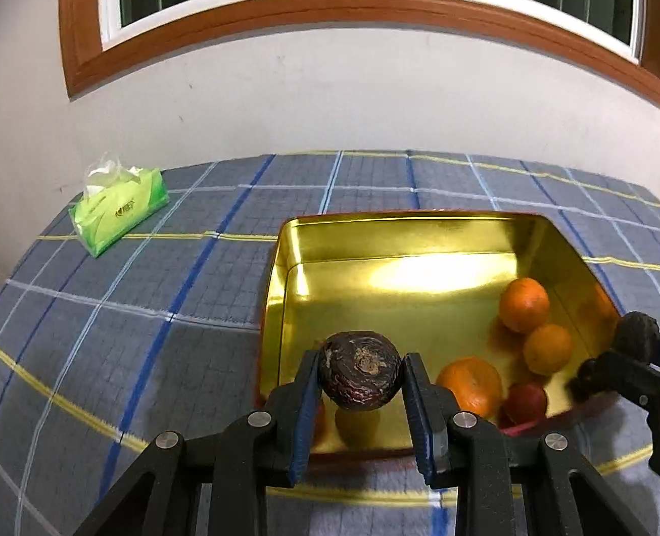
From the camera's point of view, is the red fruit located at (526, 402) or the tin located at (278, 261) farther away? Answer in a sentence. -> The tin is the more distant one.
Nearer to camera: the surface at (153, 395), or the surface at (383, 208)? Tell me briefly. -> the surface at (153, 395)
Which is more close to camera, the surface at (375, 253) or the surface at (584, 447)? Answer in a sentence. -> The surface at (584, 447) sits closer.
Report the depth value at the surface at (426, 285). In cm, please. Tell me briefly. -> Approximately 24.4 centimetres.
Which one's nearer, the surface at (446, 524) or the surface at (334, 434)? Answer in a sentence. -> It's the surface at (446, 524).
